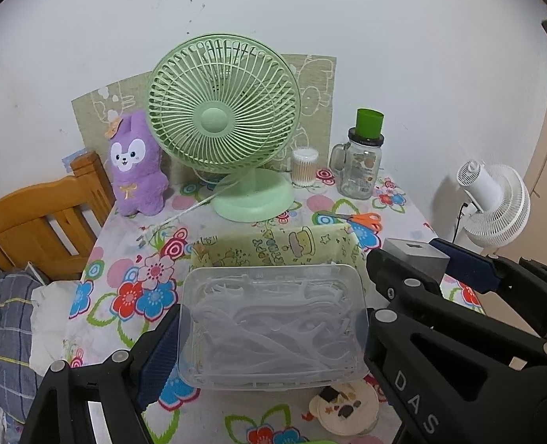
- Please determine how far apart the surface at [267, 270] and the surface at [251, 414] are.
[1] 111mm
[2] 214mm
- 2
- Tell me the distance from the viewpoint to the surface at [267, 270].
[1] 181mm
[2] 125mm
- 2
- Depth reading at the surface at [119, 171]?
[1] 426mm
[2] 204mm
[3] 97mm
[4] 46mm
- 1
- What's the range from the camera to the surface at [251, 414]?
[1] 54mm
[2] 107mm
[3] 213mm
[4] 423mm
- 3
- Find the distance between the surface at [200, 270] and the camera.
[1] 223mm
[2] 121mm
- 2
